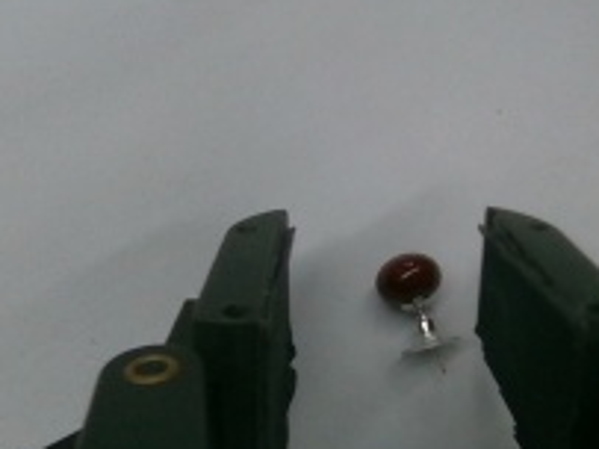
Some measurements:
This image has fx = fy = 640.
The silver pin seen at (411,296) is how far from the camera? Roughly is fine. The silver pin seen at (411,296) is at a depth of 4 inches.
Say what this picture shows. The picture shows a small silver item with a glossy reddish-brown head on a white surface, between the open dark jaws of a gripper.
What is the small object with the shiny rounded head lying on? A plain white surface
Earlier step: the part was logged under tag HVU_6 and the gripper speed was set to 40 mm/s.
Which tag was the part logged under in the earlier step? HVU_6
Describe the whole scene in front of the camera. A small object with a shiny, dark reddish-brown rounded head and a silver metal stem lies on a plain white surface. Two dark green gripper jaws come in from the bottom of the view, one on each side of it. Nothing else is on the part of the surface that can be seen.
